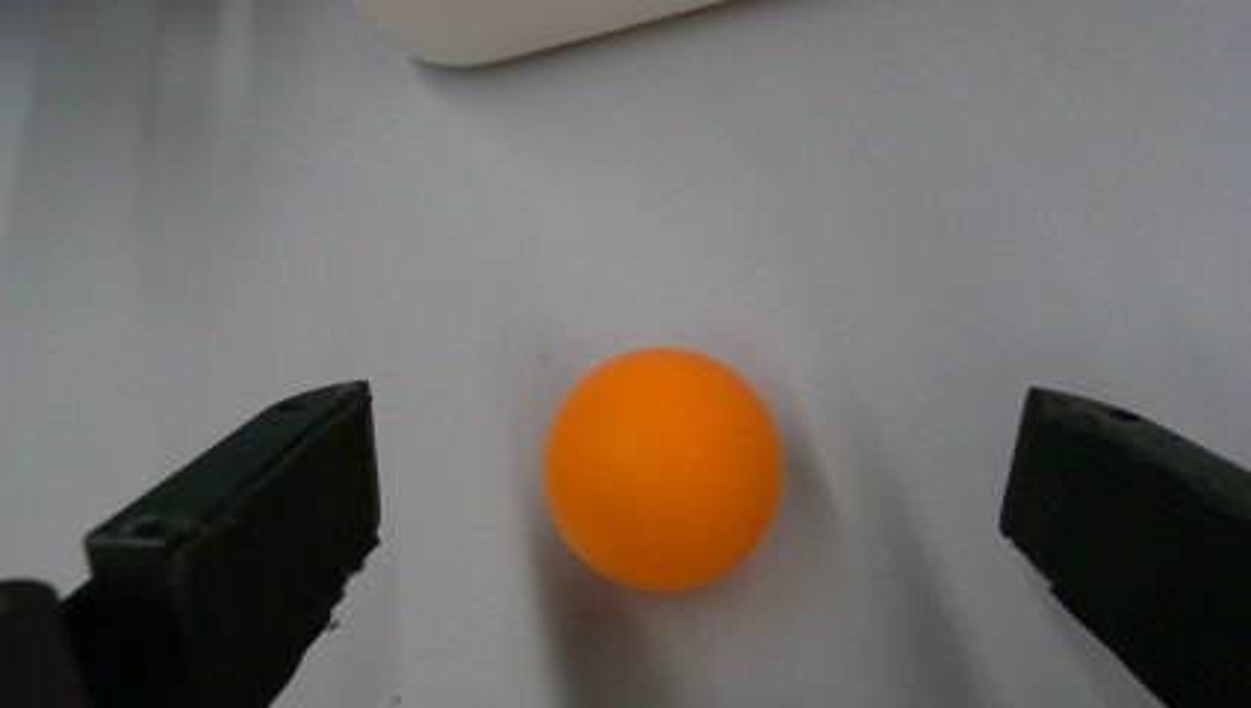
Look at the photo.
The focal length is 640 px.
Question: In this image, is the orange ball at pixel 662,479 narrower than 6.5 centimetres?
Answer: Yes.

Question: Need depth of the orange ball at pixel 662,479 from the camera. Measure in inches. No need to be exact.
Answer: About 4 inches.

